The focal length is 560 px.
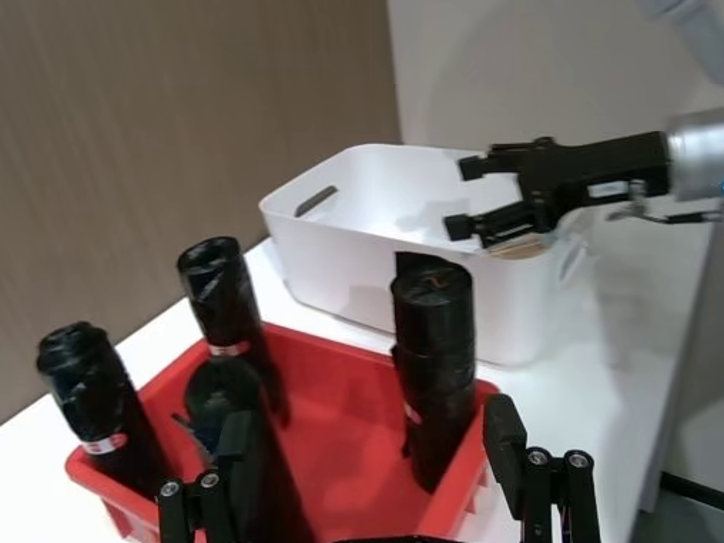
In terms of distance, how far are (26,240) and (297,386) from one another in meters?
0.278

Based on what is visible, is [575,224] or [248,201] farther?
[248,201]

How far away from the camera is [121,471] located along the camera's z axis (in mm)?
354

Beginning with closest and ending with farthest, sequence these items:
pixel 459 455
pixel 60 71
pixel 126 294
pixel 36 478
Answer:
pixel 459 455 → pixel 36 478 → pixel 60 71 → pixel 126 294

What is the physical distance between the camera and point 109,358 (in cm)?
33.0

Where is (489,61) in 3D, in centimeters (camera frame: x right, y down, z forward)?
(19.1, -31.3, 82.7)

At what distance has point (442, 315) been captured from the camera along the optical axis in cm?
30.4

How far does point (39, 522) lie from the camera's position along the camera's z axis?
16.45 inches

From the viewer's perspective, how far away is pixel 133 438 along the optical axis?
0.352 m

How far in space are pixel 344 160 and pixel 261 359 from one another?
312 millimetres

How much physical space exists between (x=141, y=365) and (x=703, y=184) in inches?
19.77

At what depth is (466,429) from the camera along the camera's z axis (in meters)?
0.356

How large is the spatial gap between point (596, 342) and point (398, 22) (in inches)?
23.79

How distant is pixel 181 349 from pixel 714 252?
0.744 m

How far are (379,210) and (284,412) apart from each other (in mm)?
321

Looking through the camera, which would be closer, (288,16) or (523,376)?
(523,376)

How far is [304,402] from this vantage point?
18.68 inches

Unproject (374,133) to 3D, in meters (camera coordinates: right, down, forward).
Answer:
(0.020, -0.228, 0.916)

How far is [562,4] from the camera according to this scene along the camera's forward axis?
0.731m

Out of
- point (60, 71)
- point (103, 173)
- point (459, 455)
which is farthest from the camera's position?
point (103, 173)

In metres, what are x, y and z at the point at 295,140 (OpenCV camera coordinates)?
(-0.092, -0.181, 0.764)

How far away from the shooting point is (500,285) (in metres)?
0.433

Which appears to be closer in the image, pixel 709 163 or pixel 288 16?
pixel 709 163
